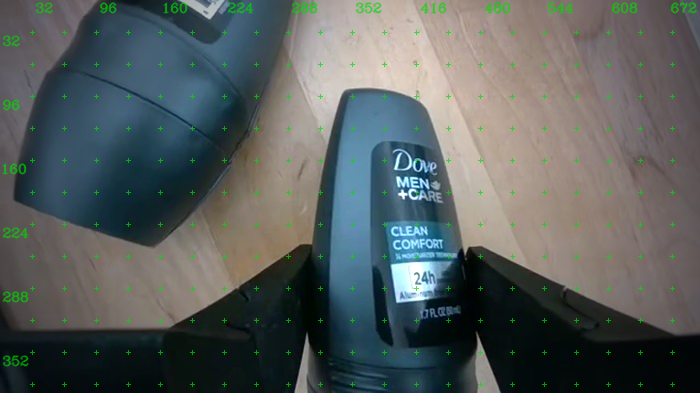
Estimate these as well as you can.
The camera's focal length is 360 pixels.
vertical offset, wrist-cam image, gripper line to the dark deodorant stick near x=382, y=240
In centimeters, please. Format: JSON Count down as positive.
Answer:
{"down_cm": -1.6}
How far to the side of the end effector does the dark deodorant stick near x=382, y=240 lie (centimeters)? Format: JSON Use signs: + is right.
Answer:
{"right_cm": -0.3}
